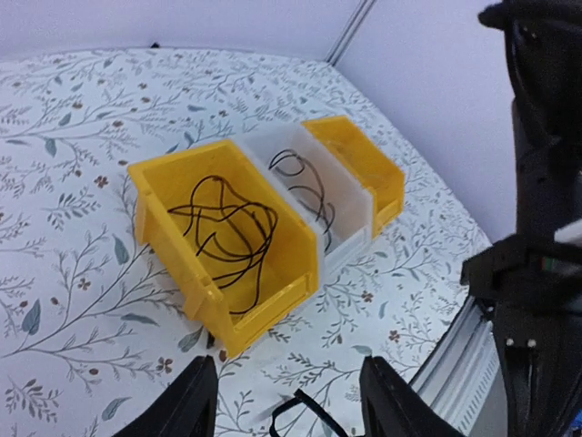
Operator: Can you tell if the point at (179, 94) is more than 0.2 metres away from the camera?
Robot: Yep
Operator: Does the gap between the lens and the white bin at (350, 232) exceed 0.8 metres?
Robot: Nope
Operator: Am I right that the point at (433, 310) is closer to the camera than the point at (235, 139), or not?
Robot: Nope
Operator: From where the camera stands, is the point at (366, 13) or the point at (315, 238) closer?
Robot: It's the point at (315, 238).
